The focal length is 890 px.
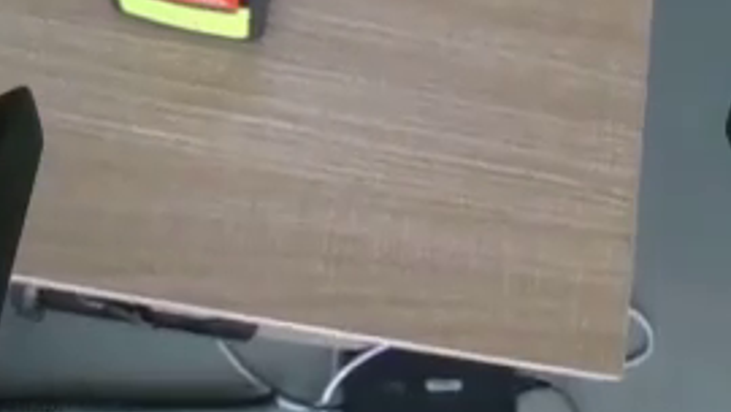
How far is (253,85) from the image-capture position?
0.363 metres

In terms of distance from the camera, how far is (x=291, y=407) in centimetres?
107.0

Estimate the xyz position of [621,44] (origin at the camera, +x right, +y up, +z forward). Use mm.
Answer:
(112, 71, 392)

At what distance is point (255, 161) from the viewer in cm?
35.7

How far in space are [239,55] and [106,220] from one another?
87 mm

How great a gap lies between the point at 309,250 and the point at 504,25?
0.429 ft

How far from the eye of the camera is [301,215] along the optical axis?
356mm

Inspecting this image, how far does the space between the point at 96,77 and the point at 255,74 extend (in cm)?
6.5

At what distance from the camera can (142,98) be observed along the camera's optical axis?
0.354m

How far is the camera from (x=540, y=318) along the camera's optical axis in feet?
1.185

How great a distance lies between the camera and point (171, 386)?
1053 mm

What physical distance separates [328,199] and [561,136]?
0.103m

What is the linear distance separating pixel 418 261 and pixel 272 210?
0.062 metres

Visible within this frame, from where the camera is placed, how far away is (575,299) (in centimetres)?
36.5

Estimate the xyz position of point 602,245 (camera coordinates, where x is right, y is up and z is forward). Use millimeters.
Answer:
(97, -16, 371)

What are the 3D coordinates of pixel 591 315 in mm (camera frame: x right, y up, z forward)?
(90, -44, 364)

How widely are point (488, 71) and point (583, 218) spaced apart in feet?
0.240

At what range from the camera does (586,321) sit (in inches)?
14.30
